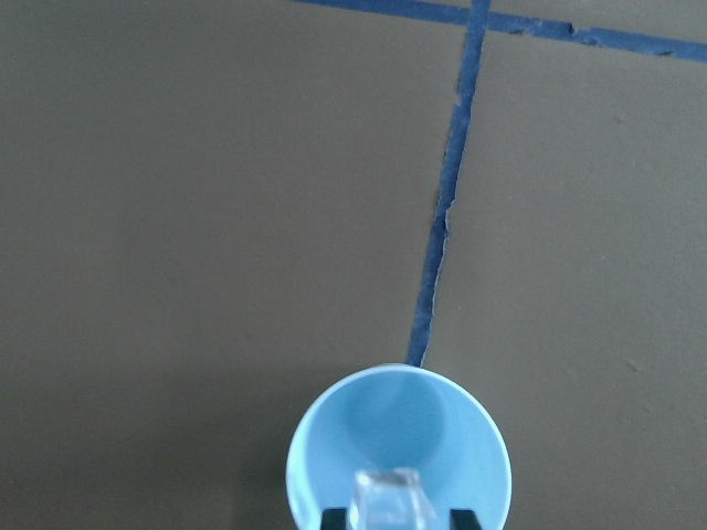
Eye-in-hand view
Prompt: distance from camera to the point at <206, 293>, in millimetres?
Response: 266

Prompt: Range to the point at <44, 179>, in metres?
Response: 0.274

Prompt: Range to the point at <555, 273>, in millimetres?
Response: 257

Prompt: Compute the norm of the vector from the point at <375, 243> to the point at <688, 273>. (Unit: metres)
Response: 0.157

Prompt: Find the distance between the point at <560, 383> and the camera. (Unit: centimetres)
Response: 25.4

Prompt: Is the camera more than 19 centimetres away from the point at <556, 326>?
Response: yes

